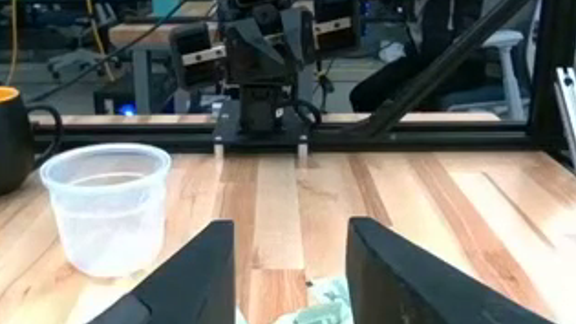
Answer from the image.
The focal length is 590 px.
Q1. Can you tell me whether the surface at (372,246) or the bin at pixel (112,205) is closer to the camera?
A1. The surface at (372,246) sits closer.

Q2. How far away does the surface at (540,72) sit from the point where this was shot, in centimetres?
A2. It's about 77.5 cm away.

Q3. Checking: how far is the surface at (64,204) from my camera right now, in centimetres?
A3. 44.3 cm or so.

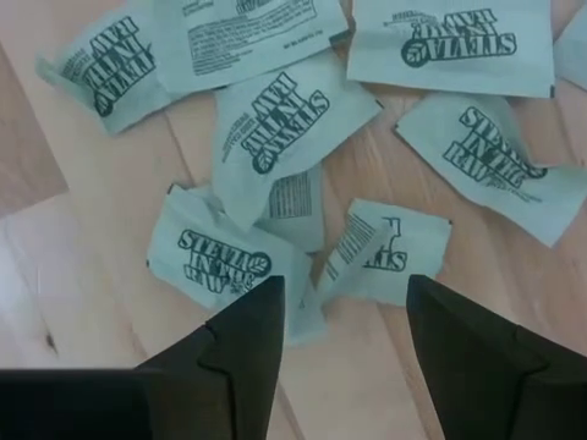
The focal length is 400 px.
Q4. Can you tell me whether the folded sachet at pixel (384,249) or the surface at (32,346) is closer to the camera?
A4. The folded sachet at pixel (384,249) sits closer.

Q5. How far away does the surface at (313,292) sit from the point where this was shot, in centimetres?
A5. It's about 13.7 cm away.

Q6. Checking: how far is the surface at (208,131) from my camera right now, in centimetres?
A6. 13.8 cm or so.

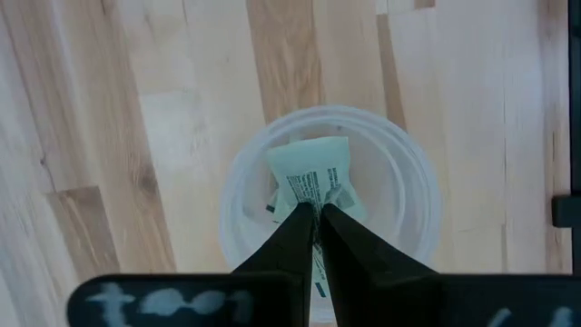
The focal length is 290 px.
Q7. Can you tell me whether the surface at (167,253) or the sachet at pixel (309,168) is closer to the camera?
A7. The sachet at pixel (309,168) sits closer.

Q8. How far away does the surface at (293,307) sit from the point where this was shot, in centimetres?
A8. It's about 3.6 cm away.

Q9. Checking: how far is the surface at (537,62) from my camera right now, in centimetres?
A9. 22.0 cm or so.

